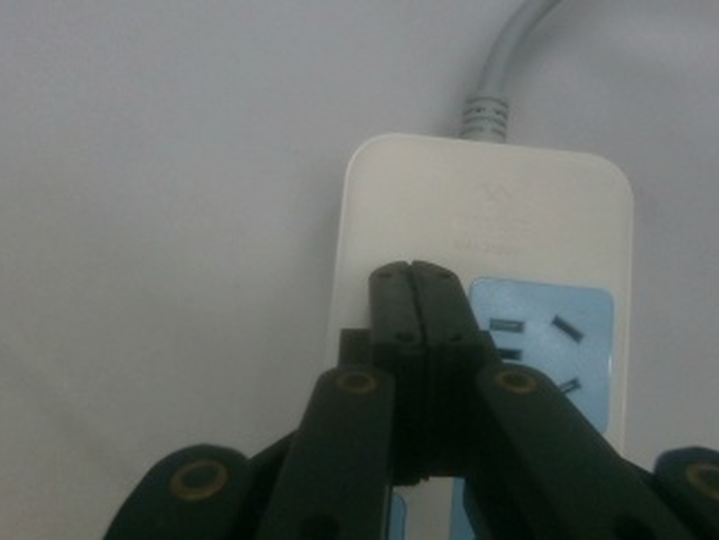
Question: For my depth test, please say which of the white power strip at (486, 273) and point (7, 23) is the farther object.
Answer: point (7, 23)

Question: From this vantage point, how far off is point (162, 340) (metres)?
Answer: ~0.141 m

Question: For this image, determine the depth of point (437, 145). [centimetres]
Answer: ~11.9 cm

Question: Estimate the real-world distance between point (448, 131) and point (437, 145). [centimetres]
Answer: ~3.4 cm

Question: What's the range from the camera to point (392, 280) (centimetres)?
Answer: ~9.4 cm

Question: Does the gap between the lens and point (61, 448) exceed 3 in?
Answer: yes

